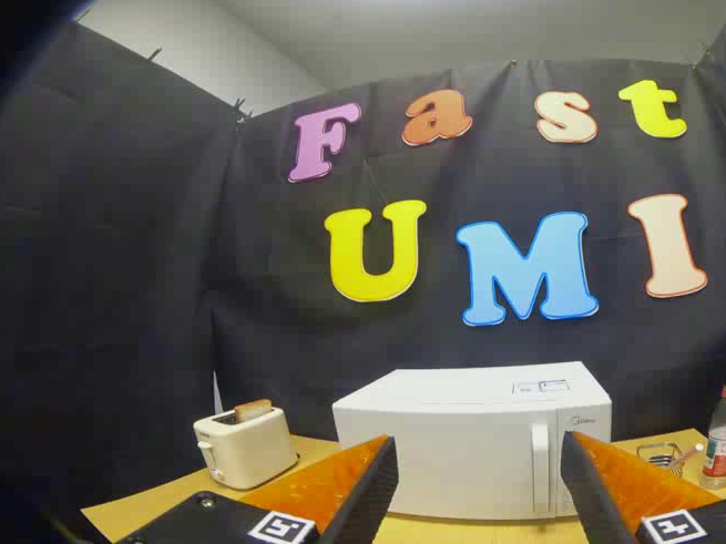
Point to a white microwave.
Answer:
(476, 453)

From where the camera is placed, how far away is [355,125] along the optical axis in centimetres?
119.1

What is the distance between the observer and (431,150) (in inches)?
40.74

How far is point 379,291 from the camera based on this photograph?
99.4 cm

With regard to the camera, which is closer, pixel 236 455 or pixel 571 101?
pixel 236 455

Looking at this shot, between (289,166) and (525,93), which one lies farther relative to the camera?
(289,166)

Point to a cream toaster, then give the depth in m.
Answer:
(245, 445), 0.606 m

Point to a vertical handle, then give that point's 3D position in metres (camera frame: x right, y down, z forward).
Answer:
[541,468], at (0.204, 0.287, 0.353)

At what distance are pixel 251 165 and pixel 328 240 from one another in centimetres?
53.6

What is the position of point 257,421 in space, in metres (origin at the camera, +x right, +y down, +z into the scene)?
(-0.235, 0.327, 0.659)

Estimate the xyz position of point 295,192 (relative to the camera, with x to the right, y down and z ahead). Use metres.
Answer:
(-0.242, -0.304, 1.202)

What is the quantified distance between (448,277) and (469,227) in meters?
0.162

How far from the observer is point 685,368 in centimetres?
54.8

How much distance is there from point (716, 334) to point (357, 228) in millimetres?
1016

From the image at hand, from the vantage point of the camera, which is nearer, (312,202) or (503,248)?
(503,248)

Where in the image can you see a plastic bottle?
(724, 435)

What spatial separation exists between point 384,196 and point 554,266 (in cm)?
54.3

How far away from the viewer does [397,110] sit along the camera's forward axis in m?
1.139

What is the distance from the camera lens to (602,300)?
716mm

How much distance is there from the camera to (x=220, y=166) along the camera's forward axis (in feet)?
4.247

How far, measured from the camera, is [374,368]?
0.954 meters
